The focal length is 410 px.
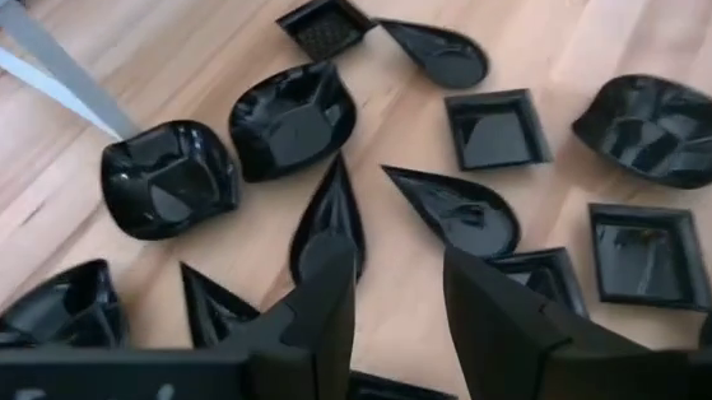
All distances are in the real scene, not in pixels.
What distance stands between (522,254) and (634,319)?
0.074 meters

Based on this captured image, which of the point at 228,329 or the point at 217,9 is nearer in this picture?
the point at 228,329

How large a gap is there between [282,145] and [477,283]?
0.226 metres

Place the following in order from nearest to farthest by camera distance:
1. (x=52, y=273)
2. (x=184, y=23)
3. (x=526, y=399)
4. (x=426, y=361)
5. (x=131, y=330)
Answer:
(x=526, y=399) → (x=426, y=361) → (x=131, y=330) → (x=52, y=273) → (x=184, y=23)

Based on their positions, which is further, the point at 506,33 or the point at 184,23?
the point at 184,23

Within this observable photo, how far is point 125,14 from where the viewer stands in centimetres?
39.4

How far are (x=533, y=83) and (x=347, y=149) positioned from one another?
0.512 ft

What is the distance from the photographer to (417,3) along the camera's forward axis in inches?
14.52

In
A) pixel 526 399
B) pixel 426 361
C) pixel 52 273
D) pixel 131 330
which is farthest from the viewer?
pixel 52 273

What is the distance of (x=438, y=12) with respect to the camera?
36.1cm

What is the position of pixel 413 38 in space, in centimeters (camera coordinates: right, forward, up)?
(4.5, 32.3, 12.7)

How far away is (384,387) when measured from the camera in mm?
231

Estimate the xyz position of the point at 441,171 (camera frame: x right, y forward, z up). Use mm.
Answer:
(61, 293, 20)

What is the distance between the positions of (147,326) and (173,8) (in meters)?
0.297

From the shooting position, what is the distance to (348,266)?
9.5cm

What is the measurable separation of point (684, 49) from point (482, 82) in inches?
6.57

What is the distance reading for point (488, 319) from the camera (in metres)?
0.076

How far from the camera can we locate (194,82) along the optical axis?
350mm

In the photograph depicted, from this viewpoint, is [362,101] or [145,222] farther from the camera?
[362,101]

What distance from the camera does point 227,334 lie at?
24.1cm

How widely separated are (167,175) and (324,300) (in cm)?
24.2

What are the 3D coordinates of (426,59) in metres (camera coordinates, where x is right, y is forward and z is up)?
(0.055, 0.320, 0.110)

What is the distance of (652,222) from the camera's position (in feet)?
0.841
